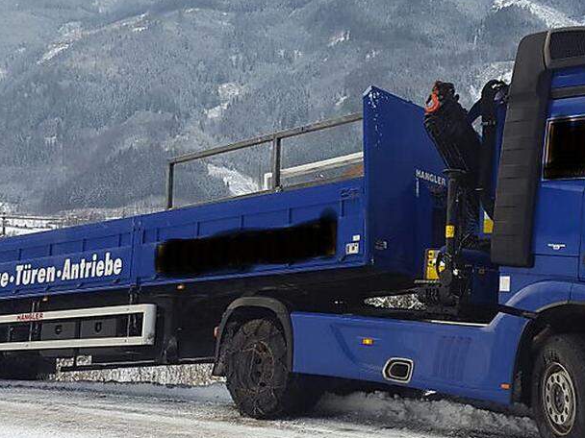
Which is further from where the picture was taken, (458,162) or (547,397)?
(458,162)

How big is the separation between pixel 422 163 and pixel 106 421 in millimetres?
4000

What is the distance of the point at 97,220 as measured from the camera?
11149mm

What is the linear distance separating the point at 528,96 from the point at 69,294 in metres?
6.88

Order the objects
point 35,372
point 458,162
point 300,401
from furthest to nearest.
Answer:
point 35,372 → point 300,401 → point 458,162

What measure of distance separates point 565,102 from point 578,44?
1.50 feet

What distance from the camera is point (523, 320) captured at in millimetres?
6356

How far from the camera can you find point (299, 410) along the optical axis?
871 cm

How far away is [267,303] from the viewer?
858cm

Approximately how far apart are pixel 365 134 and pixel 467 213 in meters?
1.21

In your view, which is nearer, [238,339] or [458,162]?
[458,162]

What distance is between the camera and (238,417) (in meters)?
8.82

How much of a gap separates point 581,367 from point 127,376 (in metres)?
15.4

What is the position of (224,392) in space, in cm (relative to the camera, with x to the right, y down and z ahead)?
(-86, 224, 1126)

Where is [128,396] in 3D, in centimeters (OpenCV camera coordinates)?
(-210, 230, 1143)

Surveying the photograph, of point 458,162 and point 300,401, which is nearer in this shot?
point 458,162

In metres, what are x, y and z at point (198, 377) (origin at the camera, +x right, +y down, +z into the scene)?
(-1.68, 2.90, 15.91)

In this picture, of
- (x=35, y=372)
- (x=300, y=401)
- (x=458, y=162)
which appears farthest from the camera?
(x=35, y=372)

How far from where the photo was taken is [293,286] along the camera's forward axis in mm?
8561

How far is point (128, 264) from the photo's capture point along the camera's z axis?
34.2 ft

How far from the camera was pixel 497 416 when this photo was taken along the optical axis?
775cm

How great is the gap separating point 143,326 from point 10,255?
3180 millimetres

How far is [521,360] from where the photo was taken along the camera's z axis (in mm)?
6378
